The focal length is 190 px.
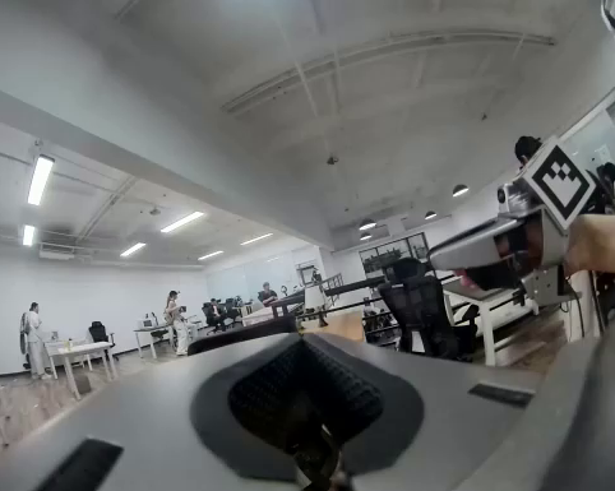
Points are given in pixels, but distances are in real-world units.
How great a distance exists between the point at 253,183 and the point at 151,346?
15.624ft

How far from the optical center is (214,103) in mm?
1767

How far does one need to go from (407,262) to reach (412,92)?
293.6cm

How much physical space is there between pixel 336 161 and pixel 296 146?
33.44 inches

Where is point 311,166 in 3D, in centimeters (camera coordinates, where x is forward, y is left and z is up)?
(387.7, -10.9, 167.0)

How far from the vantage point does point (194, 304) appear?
231.34 inches

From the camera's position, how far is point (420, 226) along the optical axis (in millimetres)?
5754

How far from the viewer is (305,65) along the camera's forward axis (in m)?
1.540

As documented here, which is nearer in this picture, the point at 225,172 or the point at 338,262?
the point at 225,172

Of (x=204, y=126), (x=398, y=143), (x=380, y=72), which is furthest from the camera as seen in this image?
(x=398, y=143)

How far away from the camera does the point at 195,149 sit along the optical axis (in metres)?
1.389

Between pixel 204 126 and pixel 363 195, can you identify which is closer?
pixel 204 126

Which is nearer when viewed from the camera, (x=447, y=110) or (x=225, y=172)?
(x=225, y=172)

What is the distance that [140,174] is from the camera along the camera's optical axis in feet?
3.301

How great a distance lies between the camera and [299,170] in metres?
3.889

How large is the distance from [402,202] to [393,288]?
561.0 cm

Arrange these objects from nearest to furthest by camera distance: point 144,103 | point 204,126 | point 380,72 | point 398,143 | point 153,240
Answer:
1. point 144,103
2. point 204,126
3. point 380,72
4. point 398,143
5. point 153,240

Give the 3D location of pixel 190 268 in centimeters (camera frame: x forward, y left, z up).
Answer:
(614.8, 415.7, -84.5)

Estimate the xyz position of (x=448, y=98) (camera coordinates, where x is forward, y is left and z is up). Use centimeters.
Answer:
(247.8, -254.5, 255.8)

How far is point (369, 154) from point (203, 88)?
11.090 ft

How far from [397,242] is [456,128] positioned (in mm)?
3572

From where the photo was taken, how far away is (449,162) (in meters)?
4.692

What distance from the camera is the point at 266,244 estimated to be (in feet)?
20.122
